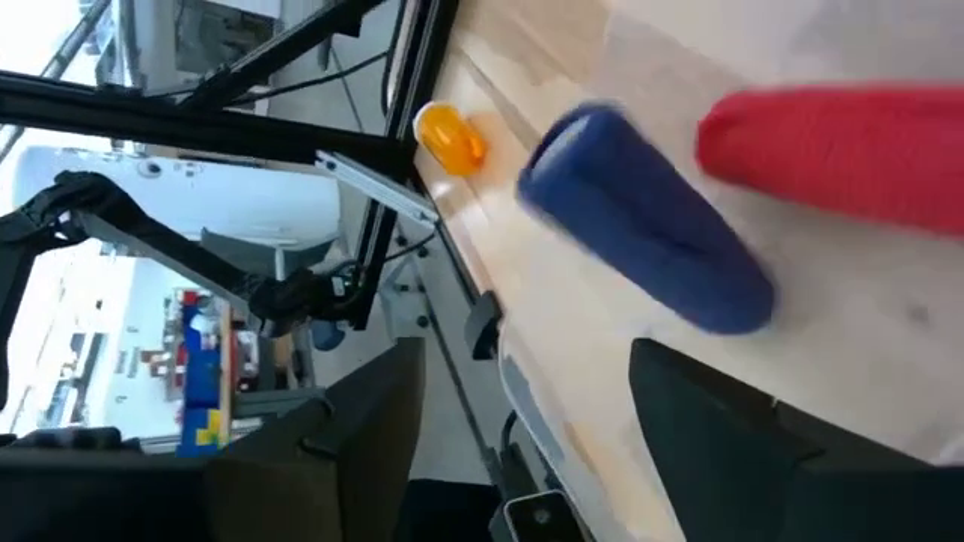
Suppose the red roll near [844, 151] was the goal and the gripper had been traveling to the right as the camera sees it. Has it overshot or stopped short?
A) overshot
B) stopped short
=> B) stopped short
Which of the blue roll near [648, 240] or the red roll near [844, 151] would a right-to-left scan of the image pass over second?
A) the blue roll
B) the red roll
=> A) the blue roll
